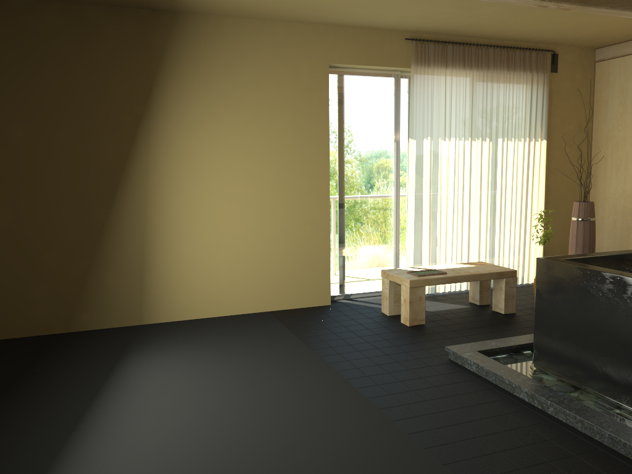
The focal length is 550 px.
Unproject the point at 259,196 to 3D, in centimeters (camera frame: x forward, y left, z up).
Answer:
(502, 52, 29)

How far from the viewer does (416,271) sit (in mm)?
4896

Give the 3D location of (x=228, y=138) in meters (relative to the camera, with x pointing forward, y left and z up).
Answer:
(4.87, 0.78, 0.80)

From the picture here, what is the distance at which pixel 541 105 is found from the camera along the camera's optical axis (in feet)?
19.7

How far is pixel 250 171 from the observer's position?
4969 millimetres

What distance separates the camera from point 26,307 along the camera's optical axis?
443 cm

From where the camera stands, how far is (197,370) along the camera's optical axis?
145 inches

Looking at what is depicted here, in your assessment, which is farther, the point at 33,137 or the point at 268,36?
the point at 268,36

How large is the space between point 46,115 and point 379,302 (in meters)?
3.41

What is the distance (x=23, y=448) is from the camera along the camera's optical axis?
105 inches

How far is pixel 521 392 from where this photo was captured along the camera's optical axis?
3169mm

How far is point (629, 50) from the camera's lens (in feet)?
19.1

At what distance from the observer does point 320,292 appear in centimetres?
533

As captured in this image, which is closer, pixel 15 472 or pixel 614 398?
pixel 15 472

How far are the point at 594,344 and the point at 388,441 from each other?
53.8 inches

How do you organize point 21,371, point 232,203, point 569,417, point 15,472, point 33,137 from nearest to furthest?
1. point 15,472
2. point 569,417
3. point 21,371
4. point 33,137
5. point 232,203

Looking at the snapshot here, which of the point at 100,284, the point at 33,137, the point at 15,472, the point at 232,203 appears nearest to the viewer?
the point at 15,472

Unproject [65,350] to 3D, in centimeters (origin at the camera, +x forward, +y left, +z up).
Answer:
(410, 188, -92)

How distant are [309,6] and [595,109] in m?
3.75

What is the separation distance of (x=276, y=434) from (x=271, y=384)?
2.17 ft

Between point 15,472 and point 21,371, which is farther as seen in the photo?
point 21,371

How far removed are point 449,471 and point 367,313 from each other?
264cm

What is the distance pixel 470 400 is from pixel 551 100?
418 cm
